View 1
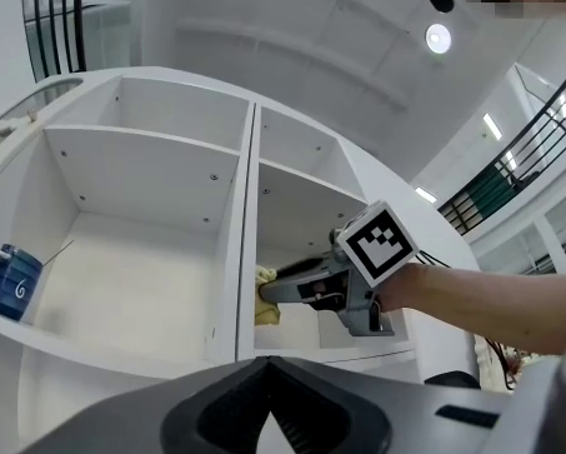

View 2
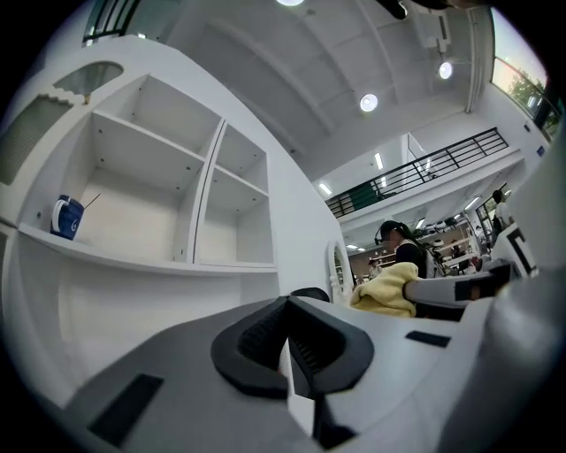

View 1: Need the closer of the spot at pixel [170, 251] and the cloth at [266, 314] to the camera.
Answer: the cloth at [266, 314]
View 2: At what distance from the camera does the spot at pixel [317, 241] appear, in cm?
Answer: 138.6 centimetres
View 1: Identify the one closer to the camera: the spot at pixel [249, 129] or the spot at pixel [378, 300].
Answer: the spot at pixel [378, 300]
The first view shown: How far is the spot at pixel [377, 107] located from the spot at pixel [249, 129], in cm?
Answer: 462.5 centimetres
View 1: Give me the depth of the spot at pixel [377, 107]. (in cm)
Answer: 370.1 centimetres
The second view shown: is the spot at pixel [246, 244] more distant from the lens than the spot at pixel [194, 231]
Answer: yes
